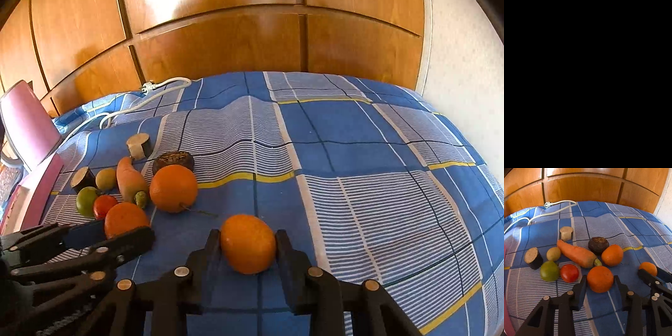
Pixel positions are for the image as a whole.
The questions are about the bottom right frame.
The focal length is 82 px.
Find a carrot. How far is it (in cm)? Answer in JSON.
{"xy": [576, 253], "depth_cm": 13.1}
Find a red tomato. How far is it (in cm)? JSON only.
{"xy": [569, 273], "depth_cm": 11.3}
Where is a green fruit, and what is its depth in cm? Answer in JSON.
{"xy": [549, 271], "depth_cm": 10.3}
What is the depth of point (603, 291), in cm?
10.3
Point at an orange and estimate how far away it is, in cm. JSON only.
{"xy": [600, 279], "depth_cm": 10.0}
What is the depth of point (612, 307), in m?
0.103
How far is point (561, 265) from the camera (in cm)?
13.9
